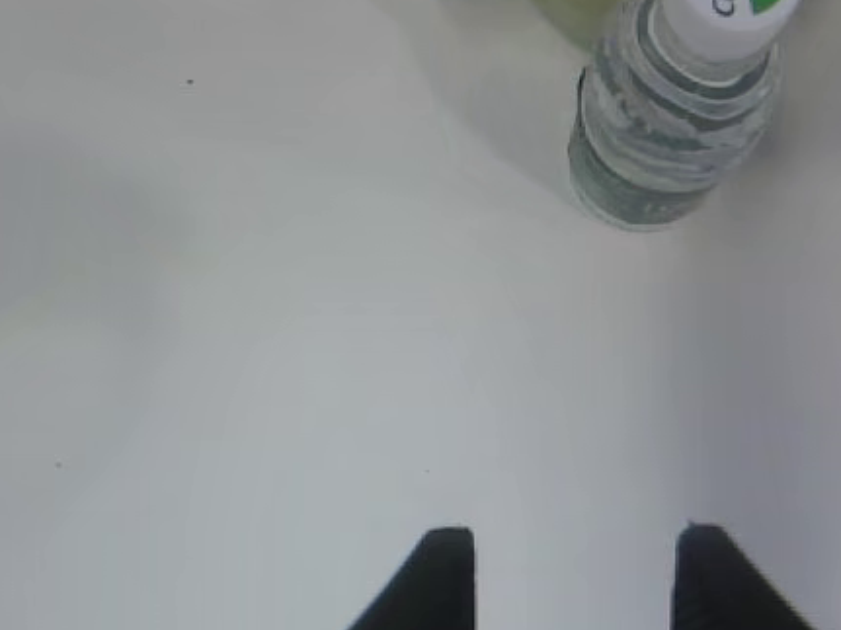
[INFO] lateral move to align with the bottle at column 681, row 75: right by 3.0 cm
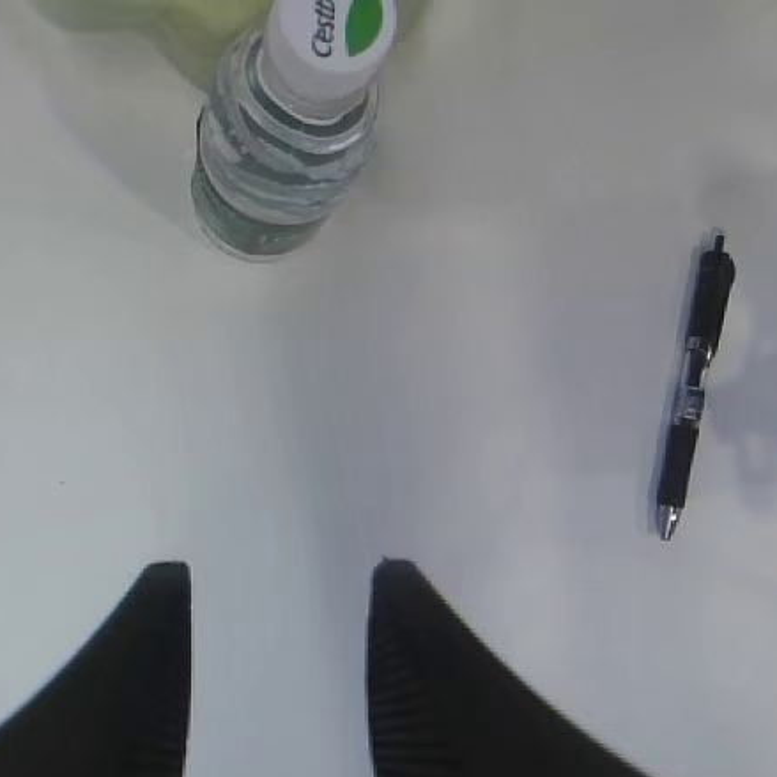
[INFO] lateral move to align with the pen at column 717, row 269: right by 21.0 cm
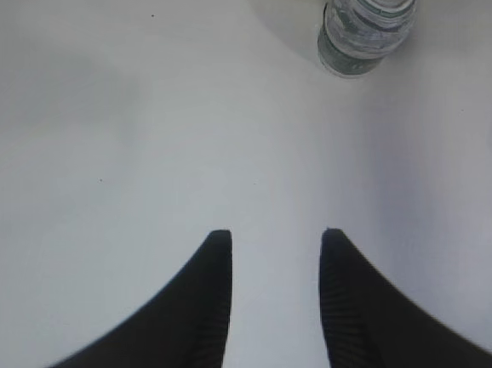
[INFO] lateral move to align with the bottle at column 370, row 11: right by 5.8 cm
